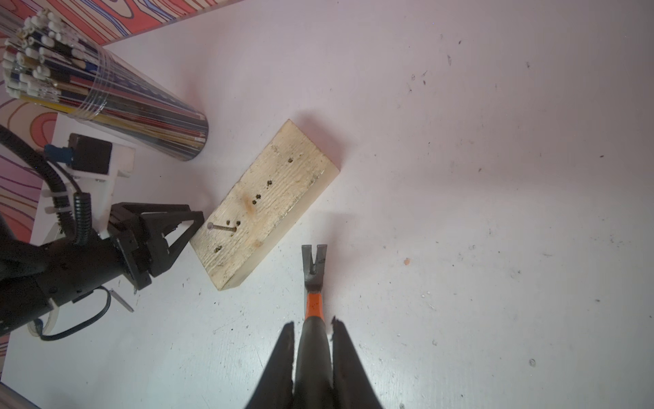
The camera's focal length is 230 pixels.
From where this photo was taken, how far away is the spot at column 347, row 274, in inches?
~10.6 inches.
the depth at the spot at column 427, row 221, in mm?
~249 millimeters.
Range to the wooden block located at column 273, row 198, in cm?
~27.4 centimeters.
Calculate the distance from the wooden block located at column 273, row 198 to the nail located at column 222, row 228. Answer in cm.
~7.9 centimeters.
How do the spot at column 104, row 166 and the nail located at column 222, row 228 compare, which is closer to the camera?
The spot at column 104, row 166.
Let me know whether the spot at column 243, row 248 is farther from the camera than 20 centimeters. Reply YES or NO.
YES.
